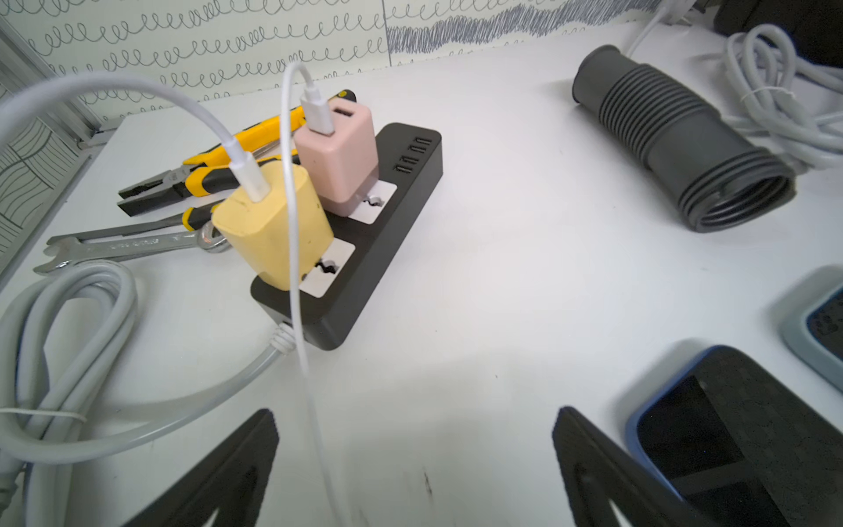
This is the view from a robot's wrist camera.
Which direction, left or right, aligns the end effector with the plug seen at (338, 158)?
left
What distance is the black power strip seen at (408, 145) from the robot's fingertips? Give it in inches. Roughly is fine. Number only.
7
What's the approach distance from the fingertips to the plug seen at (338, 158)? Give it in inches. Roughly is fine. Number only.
3
